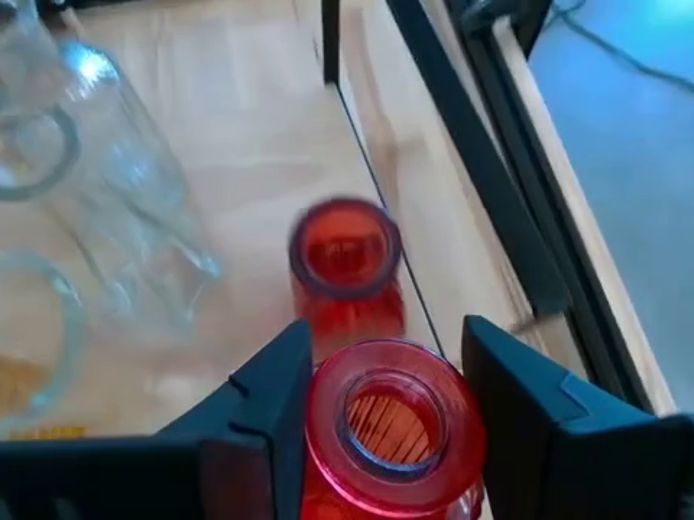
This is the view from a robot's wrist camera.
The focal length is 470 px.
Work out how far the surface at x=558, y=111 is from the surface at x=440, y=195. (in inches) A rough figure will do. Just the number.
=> 50
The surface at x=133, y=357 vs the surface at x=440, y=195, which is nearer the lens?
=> surface at x=133, y=357
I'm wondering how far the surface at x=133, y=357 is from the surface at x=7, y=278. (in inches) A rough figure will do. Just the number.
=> 4
